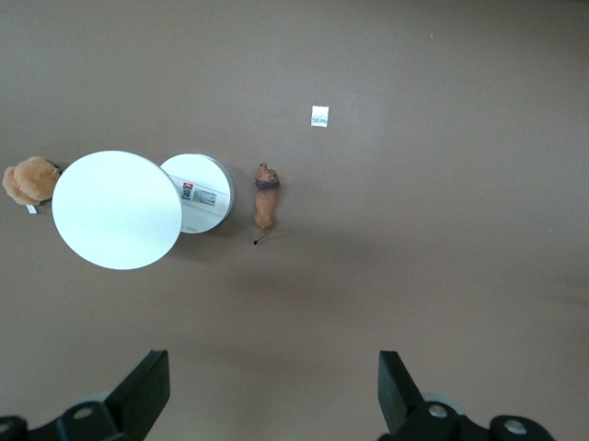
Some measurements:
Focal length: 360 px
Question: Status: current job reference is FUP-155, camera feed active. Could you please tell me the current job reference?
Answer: The current job reference is FUP-155.

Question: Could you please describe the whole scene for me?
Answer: A plain, brownish-grey surface fills most of the view, with two round white objects near the left, one overlapping the other. A fluffy tan item sits at the far left, a small brown animal figure lies to the right of the white objects, and a small white label is further up. Two dark gripper fingers reach in from the bottom edge.

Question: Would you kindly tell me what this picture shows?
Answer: It shows a gripper's view of a brownish-grey surface holding two round white objects, a fluffy tan item, a small brown animal figure and a small white label.

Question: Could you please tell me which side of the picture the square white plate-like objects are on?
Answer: They're on the left, but they're round.

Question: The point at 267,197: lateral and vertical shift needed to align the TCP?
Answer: Slide 0.032 metres left and 0.070 metres up.

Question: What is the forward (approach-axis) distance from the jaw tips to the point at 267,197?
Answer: The point at 267,197 is 0.341 metres ahead.

